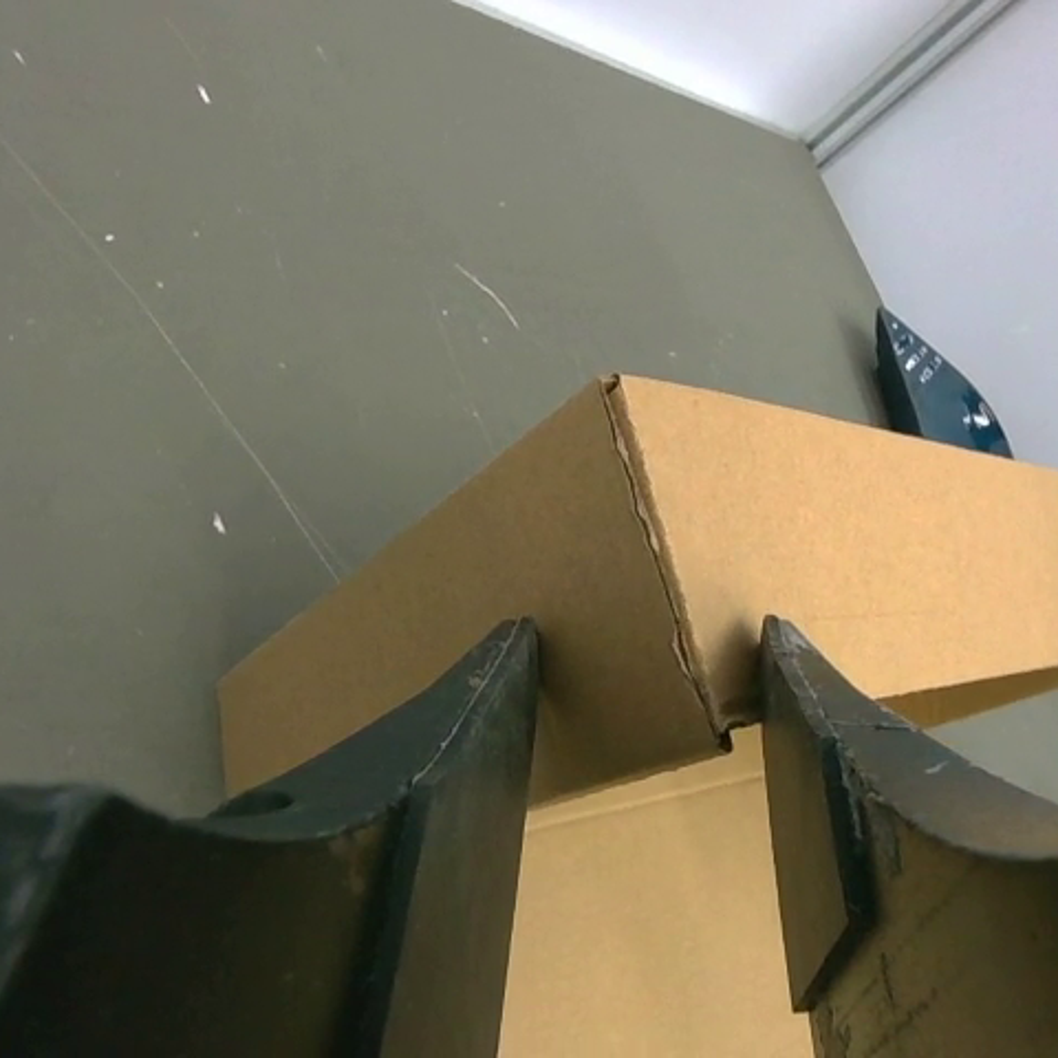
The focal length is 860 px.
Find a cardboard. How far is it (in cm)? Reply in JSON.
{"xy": [664, 516], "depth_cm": 13.8}
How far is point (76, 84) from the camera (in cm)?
30.1
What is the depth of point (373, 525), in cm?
30.9
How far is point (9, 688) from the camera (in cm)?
21.8
